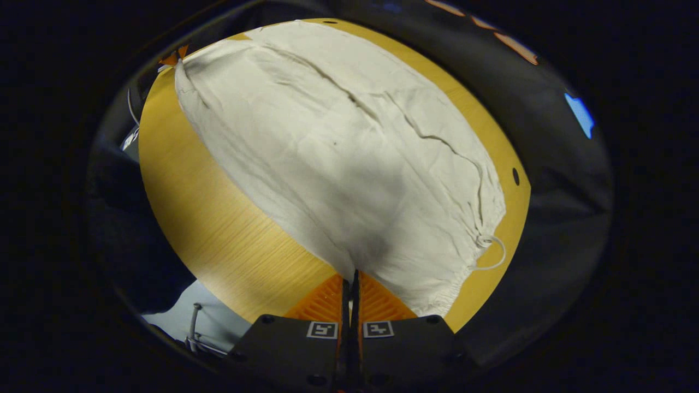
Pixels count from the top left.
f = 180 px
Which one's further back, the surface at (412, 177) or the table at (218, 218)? the surface at (412, 177)
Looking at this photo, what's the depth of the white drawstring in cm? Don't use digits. twenty-three centimetres
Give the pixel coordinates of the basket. no basket in view
